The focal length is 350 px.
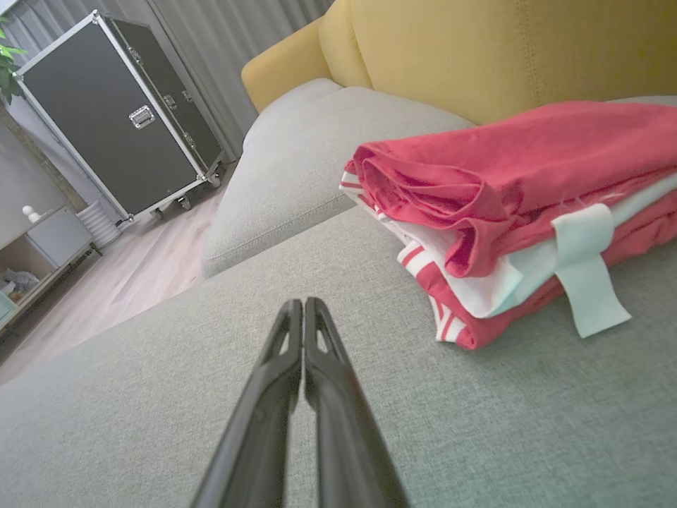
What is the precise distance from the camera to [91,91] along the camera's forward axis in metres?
2.14

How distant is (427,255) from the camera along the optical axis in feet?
0.63

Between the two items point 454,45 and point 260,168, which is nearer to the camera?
point 454,45

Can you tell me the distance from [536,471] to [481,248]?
3.51 inches

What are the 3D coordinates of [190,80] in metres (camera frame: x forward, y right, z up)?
(3.178, -1.362, 1.598)

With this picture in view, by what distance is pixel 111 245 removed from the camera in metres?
2.89

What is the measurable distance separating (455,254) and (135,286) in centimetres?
190.5

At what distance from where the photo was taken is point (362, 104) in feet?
3.10

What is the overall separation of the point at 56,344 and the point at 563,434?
2069 mm

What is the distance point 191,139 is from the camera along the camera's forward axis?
255.4cm

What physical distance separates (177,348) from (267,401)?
265 mm

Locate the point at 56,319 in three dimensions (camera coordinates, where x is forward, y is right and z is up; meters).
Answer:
(1.863, -1.689, -0.384)

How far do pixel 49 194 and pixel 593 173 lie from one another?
12.568 feet

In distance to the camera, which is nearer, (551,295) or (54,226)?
(551,295)

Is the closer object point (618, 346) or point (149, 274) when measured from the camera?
point (618, 346)

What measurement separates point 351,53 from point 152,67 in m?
1.73

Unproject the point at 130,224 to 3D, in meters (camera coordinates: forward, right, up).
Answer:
(3.312, -2.095, 0.309)

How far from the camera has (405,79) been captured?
97.4cm

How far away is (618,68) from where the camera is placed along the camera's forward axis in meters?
0.49

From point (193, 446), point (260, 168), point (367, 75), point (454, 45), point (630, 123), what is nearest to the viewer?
point (193, 446)

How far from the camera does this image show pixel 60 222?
2.40m

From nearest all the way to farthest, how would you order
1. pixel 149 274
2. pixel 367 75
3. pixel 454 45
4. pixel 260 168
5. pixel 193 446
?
pixel 193 446
pixel 454 45
pixel 260 168
pixel 367 75
pixel 149 274

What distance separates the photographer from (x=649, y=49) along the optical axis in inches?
19.04
